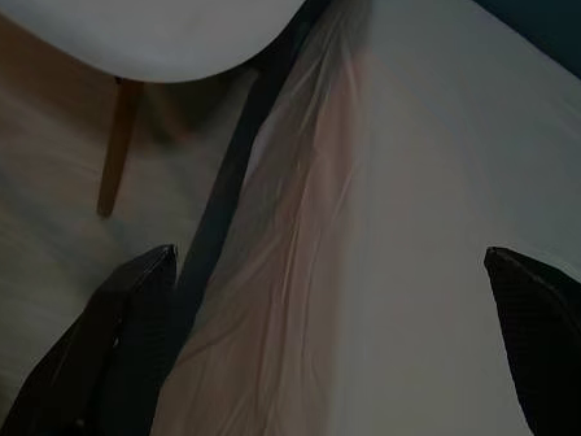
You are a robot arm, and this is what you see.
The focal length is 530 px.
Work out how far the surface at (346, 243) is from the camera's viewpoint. ~42.6 cm
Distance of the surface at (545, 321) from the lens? ~9.0 cm
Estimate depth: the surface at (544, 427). ~9.1 cm
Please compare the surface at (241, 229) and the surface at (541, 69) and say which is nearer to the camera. the surface at (241, 229)
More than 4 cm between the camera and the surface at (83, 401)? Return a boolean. true
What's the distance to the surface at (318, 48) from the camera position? ~66.3 cm
